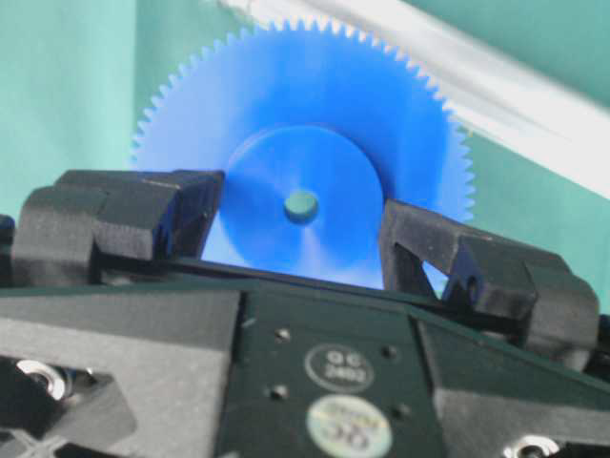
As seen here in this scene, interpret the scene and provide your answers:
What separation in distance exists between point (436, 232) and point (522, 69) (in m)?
0.14

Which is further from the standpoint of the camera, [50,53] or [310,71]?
[50,53]

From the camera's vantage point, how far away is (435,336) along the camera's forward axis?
104 mm

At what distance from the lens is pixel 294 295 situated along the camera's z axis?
0.346 feet

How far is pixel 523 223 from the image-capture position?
10.74 inches

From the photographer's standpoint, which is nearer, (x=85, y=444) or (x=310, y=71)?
(x=85, y=444)

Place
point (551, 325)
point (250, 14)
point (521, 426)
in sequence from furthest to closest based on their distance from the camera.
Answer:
1. point (250, 14)
2. point (551, 325)
3. point (521, 426)

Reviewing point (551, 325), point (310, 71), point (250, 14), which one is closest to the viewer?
point (551, 325)

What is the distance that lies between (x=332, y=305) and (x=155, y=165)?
0.348 feet

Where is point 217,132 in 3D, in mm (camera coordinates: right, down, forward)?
(-25, -32, 189)

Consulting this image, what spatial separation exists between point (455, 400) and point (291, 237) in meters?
0.10

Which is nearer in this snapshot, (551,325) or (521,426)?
(521,426)

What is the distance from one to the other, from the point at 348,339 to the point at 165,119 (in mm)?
117

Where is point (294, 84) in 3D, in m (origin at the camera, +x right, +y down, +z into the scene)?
(-0.002, -0.046, 0.186)

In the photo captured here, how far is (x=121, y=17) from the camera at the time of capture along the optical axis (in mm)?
257

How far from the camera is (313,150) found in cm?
18.6

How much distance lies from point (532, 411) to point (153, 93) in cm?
21.4

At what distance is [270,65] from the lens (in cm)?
18.5

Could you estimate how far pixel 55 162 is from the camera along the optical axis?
0.27 metres

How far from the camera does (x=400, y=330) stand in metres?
0.10

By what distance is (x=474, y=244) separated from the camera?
0.456ft

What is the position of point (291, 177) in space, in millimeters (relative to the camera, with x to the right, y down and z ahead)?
(-3, -18, 188)
